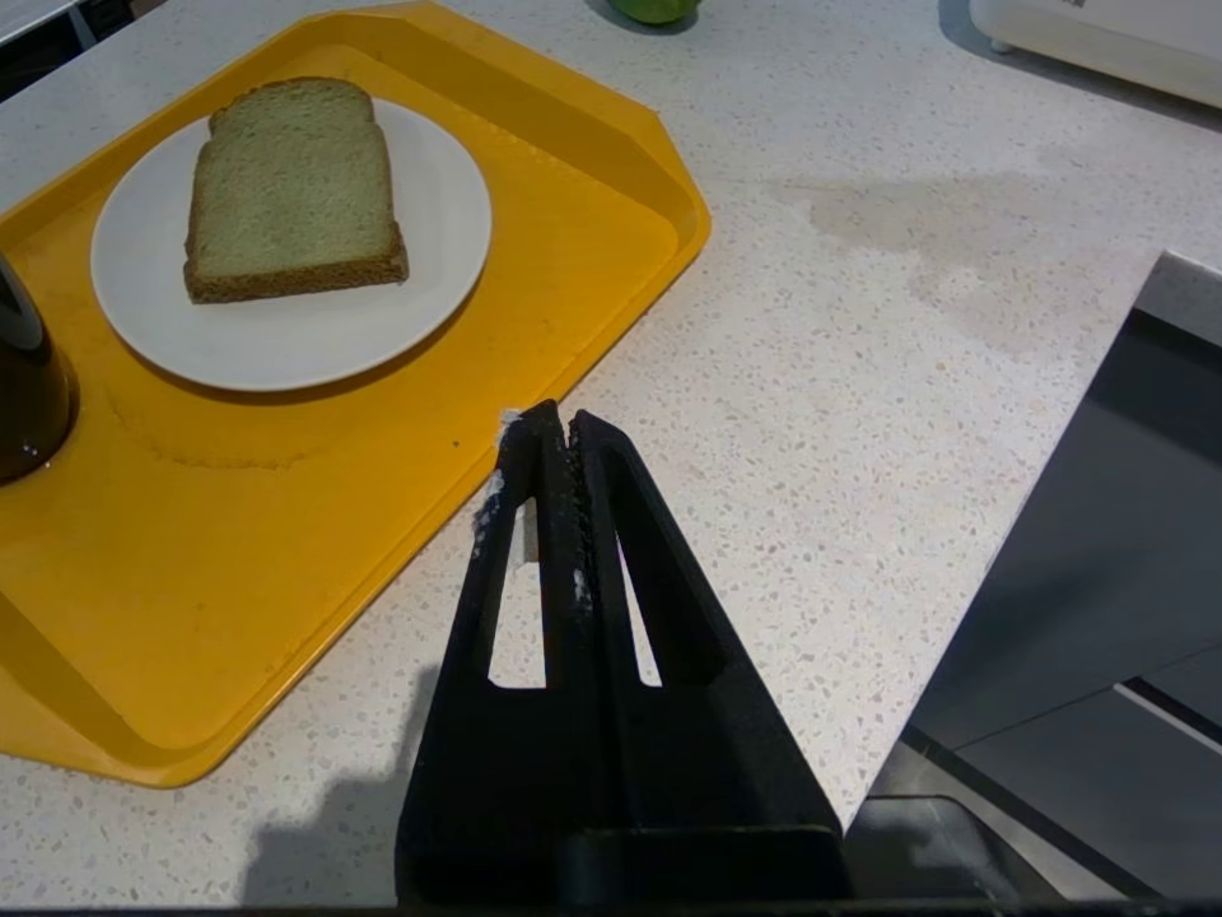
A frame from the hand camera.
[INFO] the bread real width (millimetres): 100
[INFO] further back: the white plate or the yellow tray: white plate
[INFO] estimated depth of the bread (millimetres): 413
